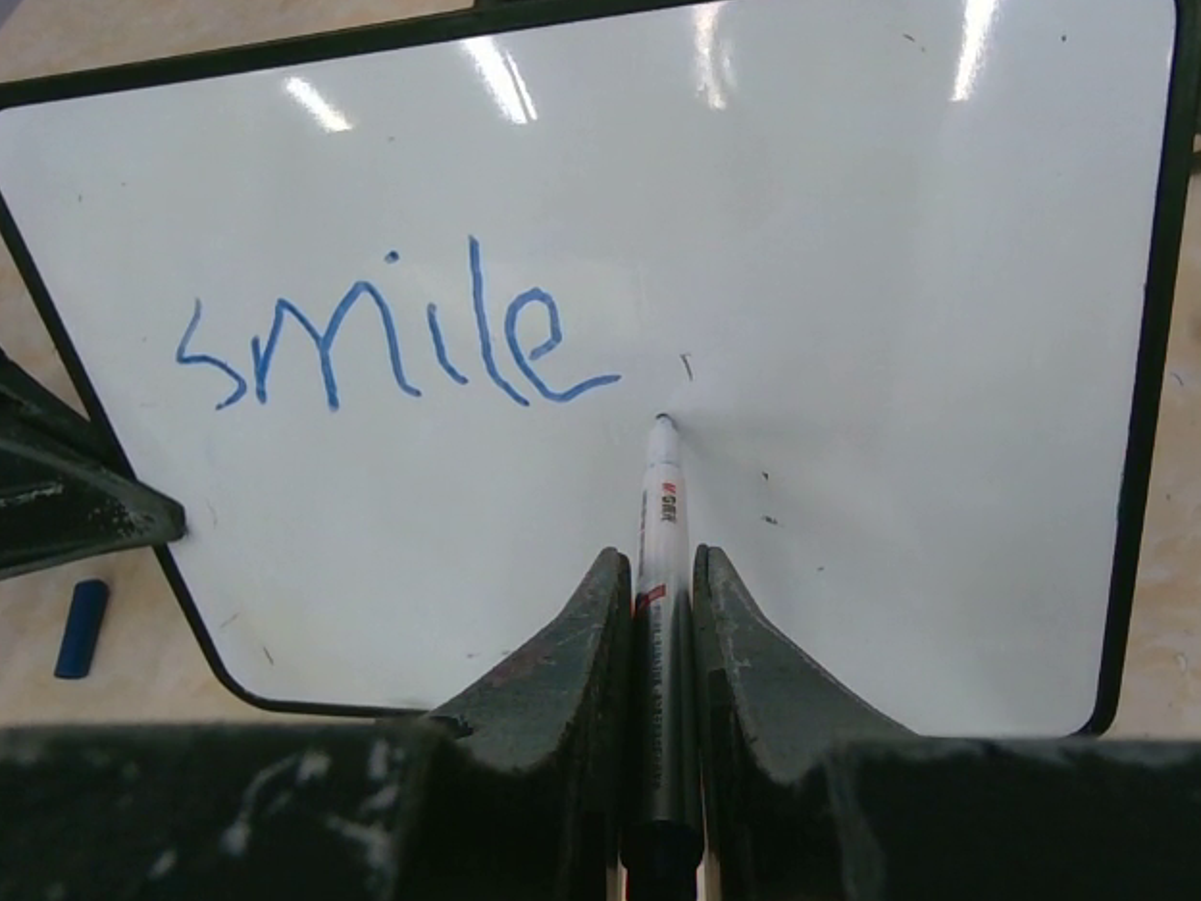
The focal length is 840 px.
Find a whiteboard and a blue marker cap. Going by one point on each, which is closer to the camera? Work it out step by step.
Whiteboard: pixel (410, 247), depth ≈ 20.6 cm
Blue marker cap: pixel (87, 609), depth ≈ 35.9 cm
Depths: 20.6 < 35.9
Closer to the camera: whiteboard
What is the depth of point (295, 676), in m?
0.29
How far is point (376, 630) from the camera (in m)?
0.28
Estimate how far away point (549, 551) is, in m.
0.24
